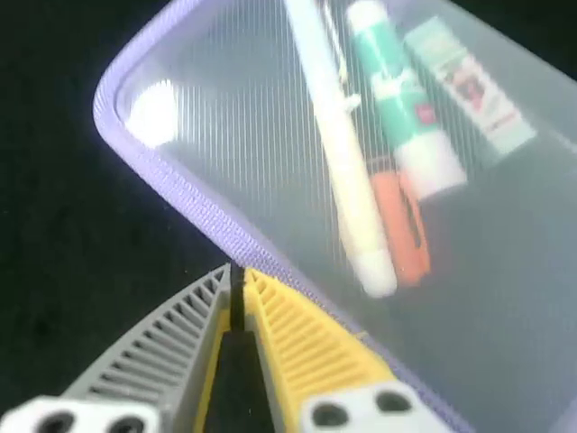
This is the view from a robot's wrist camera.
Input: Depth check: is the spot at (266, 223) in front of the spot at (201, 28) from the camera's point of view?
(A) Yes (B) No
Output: A
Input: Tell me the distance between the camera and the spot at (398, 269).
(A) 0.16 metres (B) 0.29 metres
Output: A
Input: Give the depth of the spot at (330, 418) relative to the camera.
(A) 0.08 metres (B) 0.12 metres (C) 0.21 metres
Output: A
